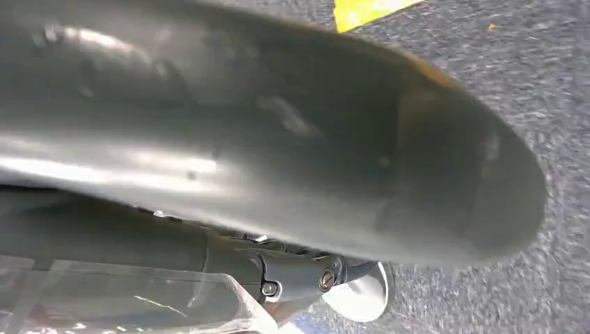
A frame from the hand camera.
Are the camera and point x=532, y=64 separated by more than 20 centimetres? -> yes
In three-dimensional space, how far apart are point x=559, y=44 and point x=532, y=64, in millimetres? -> 29
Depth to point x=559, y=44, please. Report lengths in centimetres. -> 34
